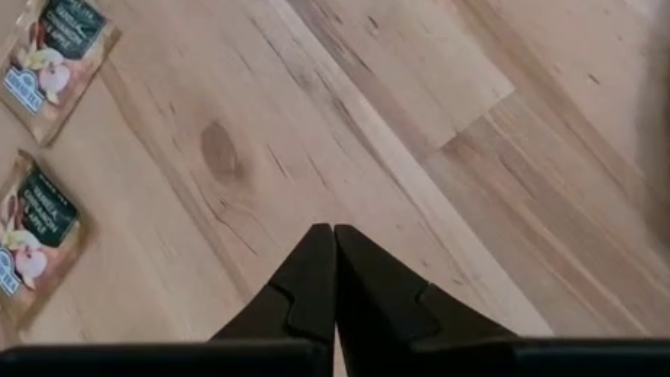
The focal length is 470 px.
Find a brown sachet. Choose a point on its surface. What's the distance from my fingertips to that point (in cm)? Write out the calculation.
Where the fingertips would meet: pixel (340, 240), depth: about 10.9 cm
Brown sachet: pixel (48, 60), depth: about 25.5 cm
Ahead = object depth - fingertip depth = 25.5 - 10.9 = 14.6 cm
Right of the fingertips: about -14.4 cm
Down from the fingertips: about -7.3 cm
Distance = sqrt(ahead^2 + right^2 + down^2) = sqrt(14.6^2 + (-14.4)^2 + (-7.3)^2) = 21.8 cm
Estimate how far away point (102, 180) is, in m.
0.238
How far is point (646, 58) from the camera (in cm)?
15.4
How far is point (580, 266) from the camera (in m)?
0.157
